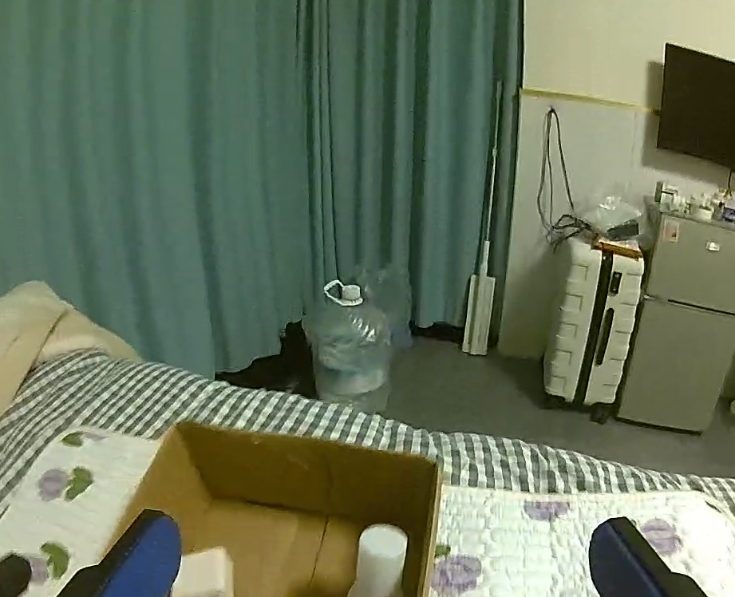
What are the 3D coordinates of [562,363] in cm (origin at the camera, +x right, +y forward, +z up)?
(69.7, 166.0, -21.9)

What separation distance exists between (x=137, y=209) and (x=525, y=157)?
4.801ft

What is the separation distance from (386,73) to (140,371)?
1824 millimetres

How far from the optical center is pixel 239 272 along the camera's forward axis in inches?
72.61

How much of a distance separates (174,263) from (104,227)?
0.985 ft

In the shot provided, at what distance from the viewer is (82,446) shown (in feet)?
1.587

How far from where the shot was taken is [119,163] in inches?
49.37

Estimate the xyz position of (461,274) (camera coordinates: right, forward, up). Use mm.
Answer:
(424, 2211, 115)

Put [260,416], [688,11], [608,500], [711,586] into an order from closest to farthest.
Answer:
1. [711,586]
2. [608,500]
3. [260,416]
4. [688,11]

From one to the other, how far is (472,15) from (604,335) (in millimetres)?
1402

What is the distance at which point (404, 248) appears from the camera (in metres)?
2.270

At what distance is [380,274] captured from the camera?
2.144 metres

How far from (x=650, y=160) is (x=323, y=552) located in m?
1.900

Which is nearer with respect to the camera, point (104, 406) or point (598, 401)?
point (104, 406)

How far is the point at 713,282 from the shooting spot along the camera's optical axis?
1378mm

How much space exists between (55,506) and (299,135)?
1983mm

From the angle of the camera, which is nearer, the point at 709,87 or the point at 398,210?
the point at 709,87

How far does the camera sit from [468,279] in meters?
2.196

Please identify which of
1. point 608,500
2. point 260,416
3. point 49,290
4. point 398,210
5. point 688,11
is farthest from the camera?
point 398,210

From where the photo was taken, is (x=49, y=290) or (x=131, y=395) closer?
(x=131, y=395)

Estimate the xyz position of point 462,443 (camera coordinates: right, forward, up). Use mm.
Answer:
(106, 525, -160)

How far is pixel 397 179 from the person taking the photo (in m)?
2.156

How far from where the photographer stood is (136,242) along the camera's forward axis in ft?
4.435
